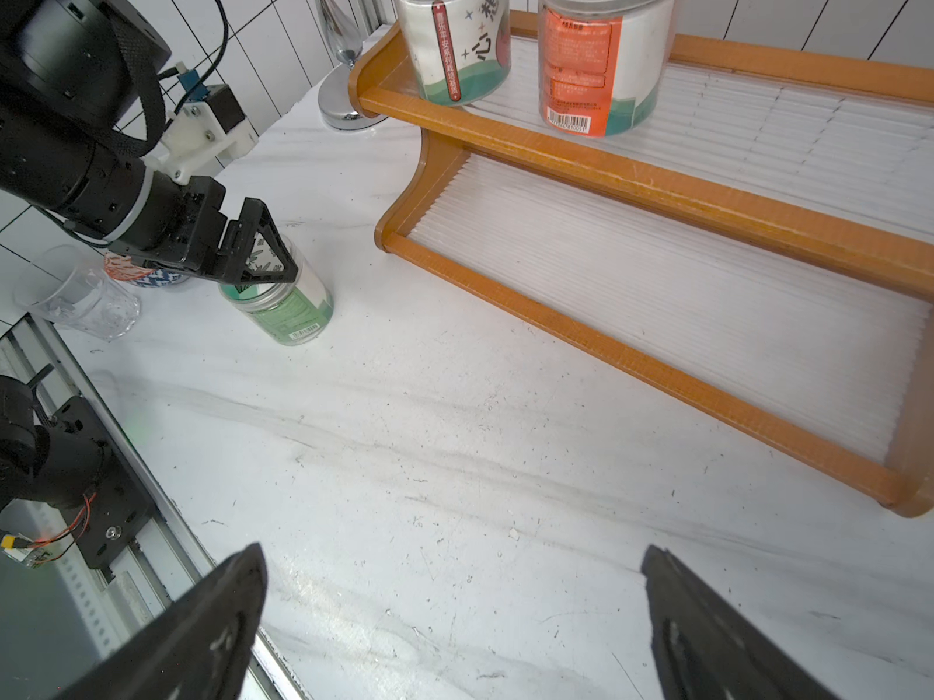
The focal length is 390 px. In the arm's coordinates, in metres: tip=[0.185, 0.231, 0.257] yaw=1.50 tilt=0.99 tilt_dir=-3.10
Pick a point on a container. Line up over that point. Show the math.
Container: pixel (605, 42)
Spot straight below the gripper: (509, 585)
Offset right in the image ≈ 0.084 m
Offset up in the image ≈ 0.249 m
Image right, in the arm's axes = (cos(yaw), sin(yaw)) = (cos(1.50), sin(1.50)) = (0.071, 0.997)
Image up, in the arm's axes = (-sin(yaw), cos(yaw)) = (-0.997, 0.071)
Move = offset right * image right + offset up * image up = 0.084 * (0.071, 0.997) + 0.249 * (-0.997, 0.071) = (-0.242, 0.101) m
New position = tip + move = (0.185, 0.231) + (-0.242, 0.101) = (-0.057, 0.332) m
Distance to move = sqrt((-0.242)^2 + 0.101^2) = 0.262 m
Lined up before moving (within 0.02 m)? 0.262 >= 0.02, so no
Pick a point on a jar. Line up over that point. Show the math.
Jar: pixel (289, 310)
Spot straight below the gripper: (509, 585)
Offset right in the image ≈ -0.200 m
Offset up in the image ≈ 0.225 m
Image right, in the arm's axes = (cos(yaw), sin(yaw)) = (cos(1.50), sin(1.50)) = (0.071, 0.997)
Image up, in the arm's axes = (-sin(yaw), cos(yaw)) = (-0.997, 0.071)
Move = offset right * image right + offset up * image up = -0.200 * (0.071, 0.997) + 0.225 * (-0.997, 0.071) = (-0.239, -0.183) m
New position = tip + move = (0.185, 0.231) + (-0.239, -0.183) = (-0.054, 0.048) m
Distance to move = sqrt((-0.239)^2 + (-0.183)^2) = 0.301 m
Lined up before moving (within 0.02 m)? 0.301 >= 0.02, so no
